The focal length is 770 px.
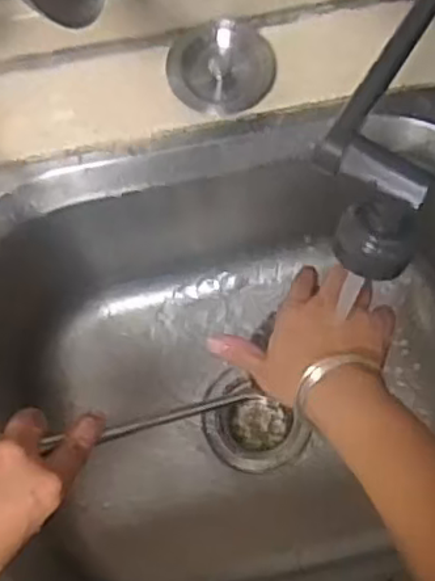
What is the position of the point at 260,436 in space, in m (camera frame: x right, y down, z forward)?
(0.045, 0.155, 0.806)

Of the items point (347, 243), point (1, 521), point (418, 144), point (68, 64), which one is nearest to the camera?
point (1, 521)

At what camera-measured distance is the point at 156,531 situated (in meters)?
0.710

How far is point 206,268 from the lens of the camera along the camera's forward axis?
805 millimetres

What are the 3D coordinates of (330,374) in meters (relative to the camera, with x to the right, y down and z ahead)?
(0.074, 0.055, 0.493)

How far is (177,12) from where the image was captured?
0.651 m

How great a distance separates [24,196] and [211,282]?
0.233 metres

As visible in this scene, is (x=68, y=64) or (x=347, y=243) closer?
(x=347, y=243)

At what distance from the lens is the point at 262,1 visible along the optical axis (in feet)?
2.179

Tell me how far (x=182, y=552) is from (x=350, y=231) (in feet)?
1.286

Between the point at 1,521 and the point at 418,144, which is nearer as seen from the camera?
the point at 1,521

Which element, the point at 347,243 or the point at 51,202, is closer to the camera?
the point at 347,243

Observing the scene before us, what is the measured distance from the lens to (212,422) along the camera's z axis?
0.769 meters

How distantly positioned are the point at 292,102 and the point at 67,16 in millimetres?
225

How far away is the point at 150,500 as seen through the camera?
726 millimetres

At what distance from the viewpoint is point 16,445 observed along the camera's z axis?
0.395 m

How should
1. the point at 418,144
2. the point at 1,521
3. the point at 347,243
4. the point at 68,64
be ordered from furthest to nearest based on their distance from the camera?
1. the point at 68,64
2. the point at 418,144
3. the point at 347,243
4. the point at 1,521

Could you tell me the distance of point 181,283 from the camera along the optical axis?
81.1 cm

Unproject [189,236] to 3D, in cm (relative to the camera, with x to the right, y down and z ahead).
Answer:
(-2.7, -5.1, 77.6)

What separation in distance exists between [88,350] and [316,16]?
0.375 meters

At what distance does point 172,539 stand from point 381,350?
30.9 cm

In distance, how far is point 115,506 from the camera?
2.365 ft

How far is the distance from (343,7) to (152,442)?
1.417ft
